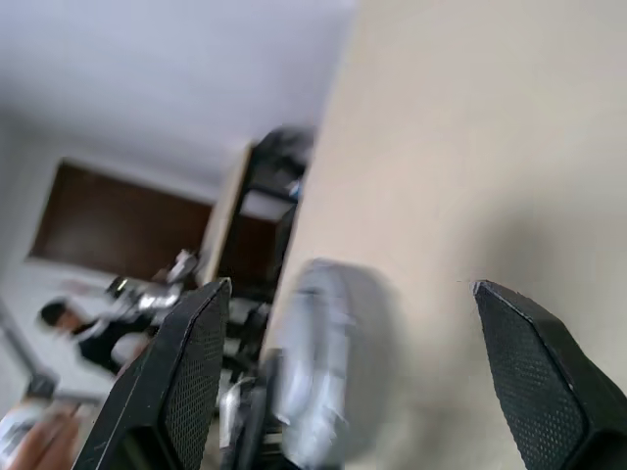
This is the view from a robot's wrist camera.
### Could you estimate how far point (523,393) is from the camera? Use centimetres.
Close to 7.9cm.

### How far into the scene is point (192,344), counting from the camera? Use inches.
2.9in.

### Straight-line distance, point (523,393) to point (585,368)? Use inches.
Roughly 0.6in in a straight line.

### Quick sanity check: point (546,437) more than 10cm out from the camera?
no

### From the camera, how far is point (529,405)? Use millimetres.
Its depth is about 77mm.

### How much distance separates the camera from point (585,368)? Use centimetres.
6.9cm, roughly.

